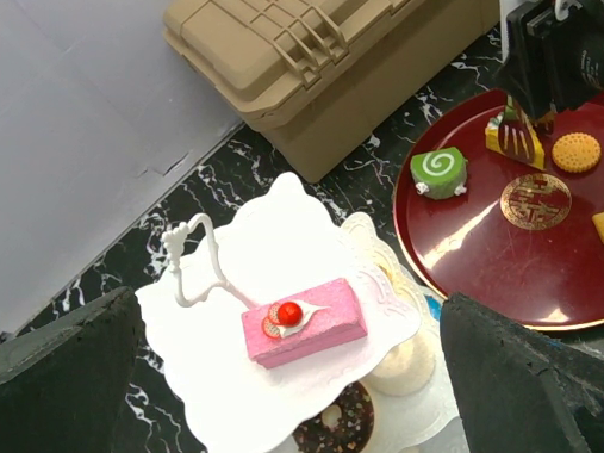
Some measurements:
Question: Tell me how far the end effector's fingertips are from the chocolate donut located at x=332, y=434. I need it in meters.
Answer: 0.260

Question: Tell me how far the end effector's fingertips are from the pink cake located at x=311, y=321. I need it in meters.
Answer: 0.138

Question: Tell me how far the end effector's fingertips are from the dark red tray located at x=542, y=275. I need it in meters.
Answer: 0.447

